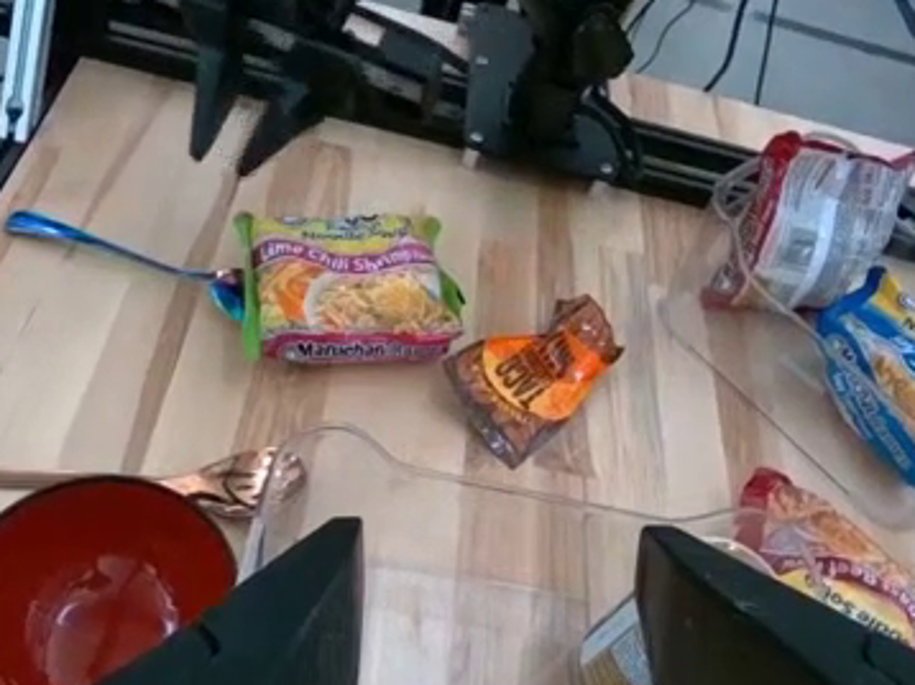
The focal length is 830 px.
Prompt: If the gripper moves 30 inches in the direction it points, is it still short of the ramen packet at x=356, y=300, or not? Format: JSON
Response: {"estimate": false}

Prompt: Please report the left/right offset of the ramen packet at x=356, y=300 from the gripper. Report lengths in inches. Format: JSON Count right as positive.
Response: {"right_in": -2.1}

